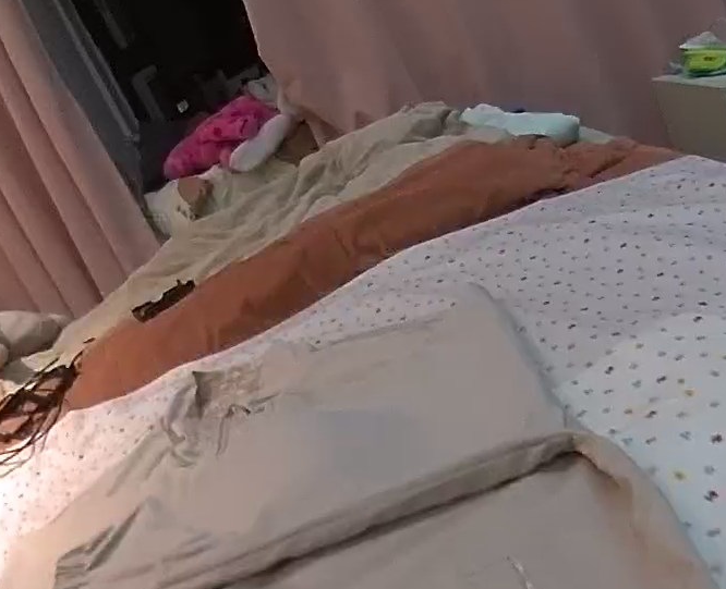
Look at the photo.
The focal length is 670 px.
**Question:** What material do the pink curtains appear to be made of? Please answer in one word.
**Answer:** Fabric

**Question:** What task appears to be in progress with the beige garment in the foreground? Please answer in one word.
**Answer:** Folding

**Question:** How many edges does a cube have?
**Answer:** A cube has twelve edges.

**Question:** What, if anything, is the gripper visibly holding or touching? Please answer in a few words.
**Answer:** Nothing; no gripper is visible.

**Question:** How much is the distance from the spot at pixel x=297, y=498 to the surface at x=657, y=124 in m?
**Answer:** 1.62 m.

